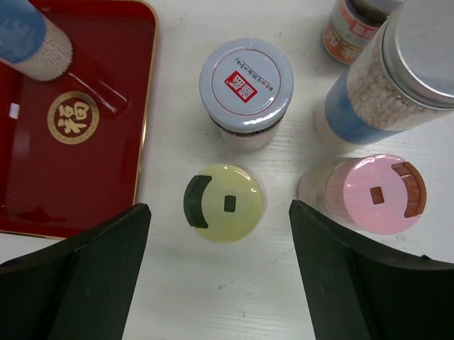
depth to the orange label: 0.216 m.
the yellow-green capped bottle at (238, 212) z distance from camera: 0.163 m.
gap fingertips the pink cap at (375, 193): 0.090 m.
tool tip to the tall silver-capped bottle at (418, 49): 0.118 m.
TCP to the purple-rimmed white cap at (247, 81) along tool axis: 0.079 m.
